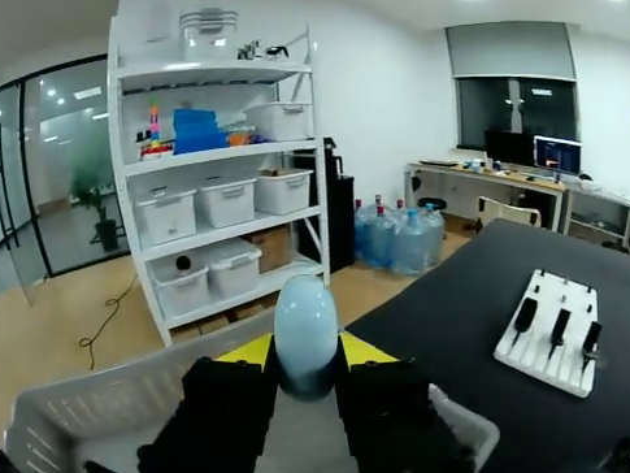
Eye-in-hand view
For my depth test, please say which of the box at pixel [111, 416] and the case at pixel [305, 332] is the farther object. Tell me briefly.
Answer: That's the box.
Estimate depth: the spot at pixel [209, 100]. A rough figure will do. Tell me briefly.
Answer: That's 1528 mm.
The spot at pixel [251, 309] vs the spot at pixel [290, 357], which is nearer the lens? Tell me briefly.
Answer: The spot at pixel [290, 357] is the nearer one.
For this photo, is the spot at pixel [226, 265] or the spot at pixel [315, 217] closer to the camera? Tell me briefly.
Answer: It's the spot at pixel [226, 265].
What's the camera's distance to the spot at pixel [127, 83]? A rough figure will do. Tell me briefly.
Answer: It's about 978 mm away.
Find the distance between the spot at pixel [531, 260] and the camera. A rough figure will do. Tell me briefly.
Answer: That's 481 mm.
